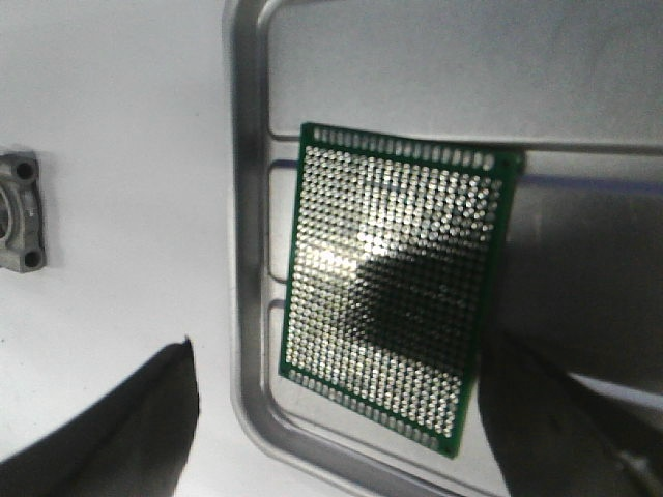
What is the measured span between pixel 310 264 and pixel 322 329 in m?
0.020

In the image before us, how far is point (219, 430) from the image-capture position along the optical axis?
0.630 ft

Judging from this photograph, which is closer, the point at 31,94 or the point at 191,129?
the point at 191,129

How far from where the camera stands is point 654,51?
0.320ft

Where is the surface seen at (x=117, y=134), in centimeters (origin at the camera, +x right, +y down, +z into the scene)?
(-8.1, -3.9, 19.7)

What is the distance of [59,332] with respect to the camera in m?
0.246

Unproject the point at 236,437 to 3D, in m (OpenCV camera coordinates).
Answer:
(-0.033, 0.073, 0.187)

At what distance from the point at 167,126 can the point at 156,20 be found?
0.035m

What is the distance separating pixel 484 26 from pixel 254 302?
10.3 centimetres

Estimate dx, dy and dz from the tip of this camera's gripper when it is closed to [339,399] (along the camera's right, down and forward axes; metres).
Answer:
(0.000, 0.016, 0.036)

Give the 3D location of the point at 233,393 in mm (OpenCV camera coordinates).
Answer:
(-31, 52, 169)

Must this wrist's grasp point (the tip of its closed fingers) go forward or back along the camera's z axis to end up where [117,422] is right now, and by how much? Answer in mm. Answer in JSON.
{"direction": "back", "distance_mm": 35}

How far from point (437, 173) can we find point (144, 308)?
13.7cm

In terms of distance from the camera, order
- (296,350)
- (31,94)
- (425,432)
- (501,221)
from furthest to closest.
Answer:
(31,94) → (296,350) → (425,432) → (501,221)

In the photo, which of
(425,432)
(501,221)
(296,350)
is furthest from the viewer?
(296,350)

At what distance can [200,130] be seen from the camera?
0.564 ft

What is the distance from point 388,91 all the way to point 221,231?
0.077 meters

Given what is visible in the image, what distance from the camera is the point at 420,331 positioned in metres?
0.134

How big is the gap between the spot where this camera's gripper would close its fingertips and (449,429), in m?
0.038

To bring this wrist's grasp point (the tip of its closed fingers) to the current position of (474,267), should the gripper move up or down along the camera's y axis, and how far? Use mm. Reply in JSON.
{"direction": "up", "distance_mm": 25}

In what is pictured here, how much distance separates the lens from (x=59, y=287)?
0.240m

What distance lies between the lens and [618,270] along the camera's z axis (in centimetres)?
10.7

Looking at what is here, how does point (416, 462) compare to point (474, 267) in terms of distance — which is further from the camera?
point (416, 462)

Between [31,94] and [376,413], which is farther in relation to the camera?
[31,94]

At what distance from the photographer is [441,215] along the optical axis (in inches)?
4.94

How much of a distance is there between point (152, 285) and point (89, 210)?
46 millimetres

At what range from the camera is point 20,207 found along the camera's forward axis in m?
0.230
